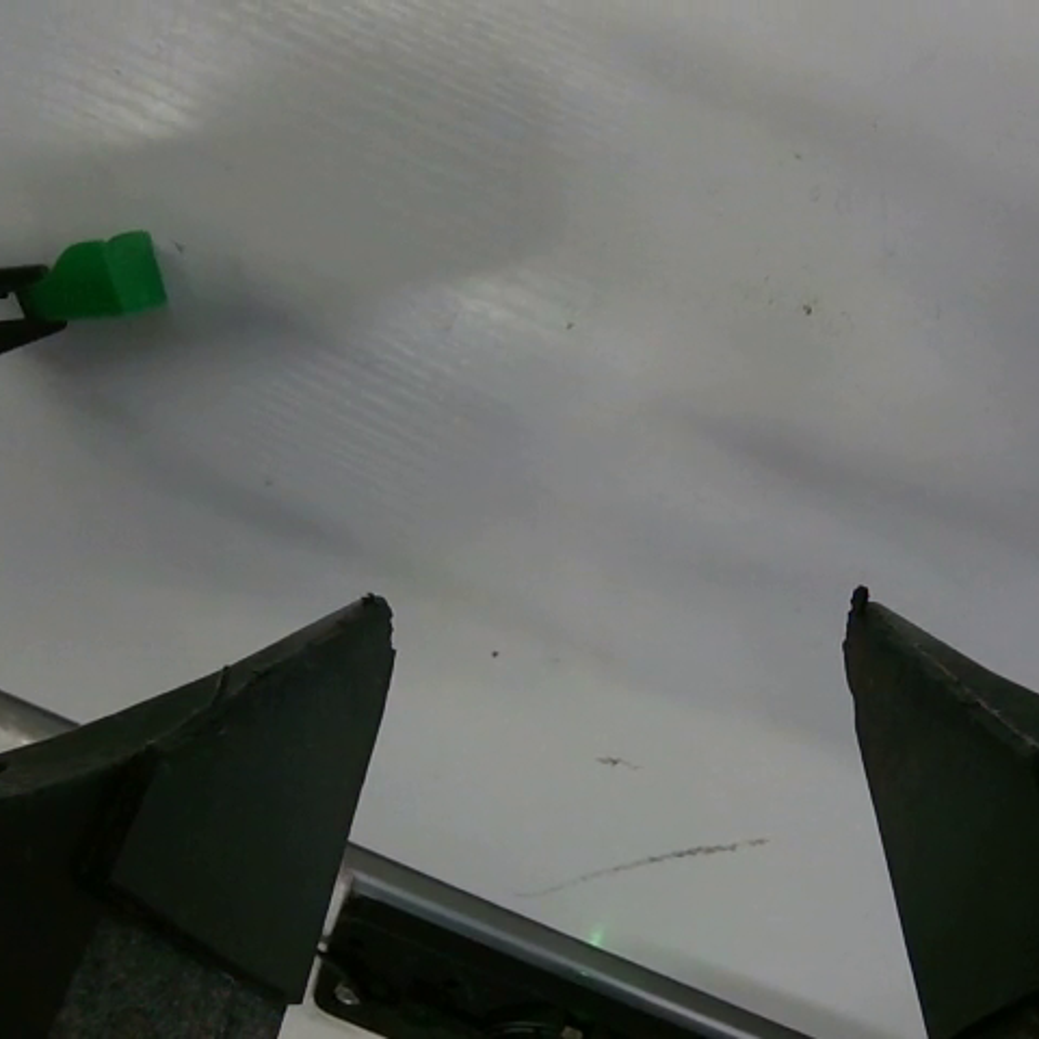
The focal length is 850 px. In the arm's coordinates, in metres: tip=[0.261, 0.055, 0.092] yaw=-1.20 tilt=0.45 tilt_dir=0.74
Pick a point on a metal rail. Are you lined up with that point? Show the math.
Metal rail: pixel (542, 929)
Spot straight below the gripper: (683, 449)
Error right in the image ≈ -0.051 m
Error up in the image ≈ -0.201 m
Image right, in the arm's axes = (cos(yaw), sin(yaw)) = (cos(-1.20), sin(-1.20)) = (0.362, -0.932)
Image up, in the arm's axes = (-sin(yaw), cos(yaw)) = (0.932, 0.362)
Move = error right × image right + error up × image up = -0.051 × (0.362, -0.932) + (-0.201) × (0.932, 0.362) = (-0.206, -0.025) m
New position = tip + move = (0.261, 0.055) + (-0.206, -0.025) = (0.055, 0.030) m
Distance to move = √((-0.206)² + (-0.025)²) = 0.208 m
Lined up (within 0.02 m)? 0.208 ≥ 0.02, so no
